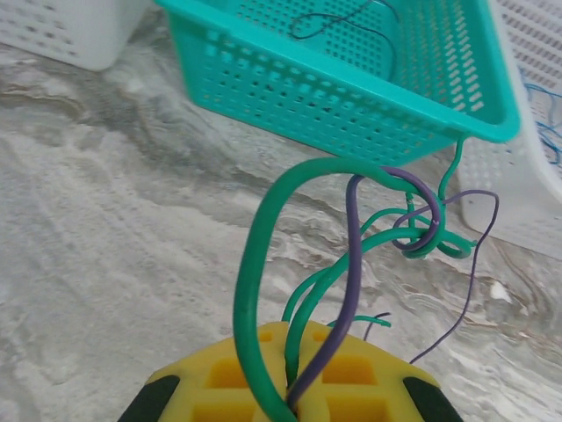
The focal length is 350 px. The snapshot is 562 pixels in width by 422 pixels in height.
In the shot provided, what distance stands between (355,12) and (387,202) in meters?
0.264

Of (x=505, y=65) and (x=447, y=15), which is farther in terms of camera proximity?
(x=447, y=15)

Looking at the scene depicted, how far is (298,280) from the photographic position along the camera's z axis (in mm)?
242

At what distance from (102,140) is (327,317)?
0.200 m

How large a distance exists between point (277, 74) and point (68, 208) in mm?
155

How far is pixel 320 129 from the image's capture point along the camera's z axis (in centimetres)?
26.9

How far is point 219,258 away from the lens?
0.231m

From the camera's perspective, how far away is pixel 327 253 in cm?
25.9

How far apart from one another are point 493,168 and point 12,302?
34.1cm

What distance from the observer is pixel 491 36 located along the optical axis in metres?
0.281

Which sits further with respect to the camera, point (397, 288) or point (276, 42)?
point (397, 288)

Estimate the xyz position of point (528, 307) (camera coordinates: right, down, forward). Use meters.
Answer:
(0.215, 0.085, 0.301)

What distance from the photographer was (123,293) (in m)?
0.202

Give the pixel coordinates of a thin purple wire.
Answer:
[350,264]

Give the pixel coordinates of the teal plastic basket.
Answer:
(350,97)

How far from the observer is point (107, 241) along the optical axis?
21.2 cm

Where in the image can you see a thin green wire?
(250, 290)

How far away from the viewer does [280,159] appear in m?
0.286

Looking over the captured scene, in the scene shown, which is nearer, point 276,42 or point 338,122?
point 276,42

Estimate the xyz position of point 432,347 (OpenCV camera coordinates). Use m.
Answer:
(0.108, 0.100, 0.252)
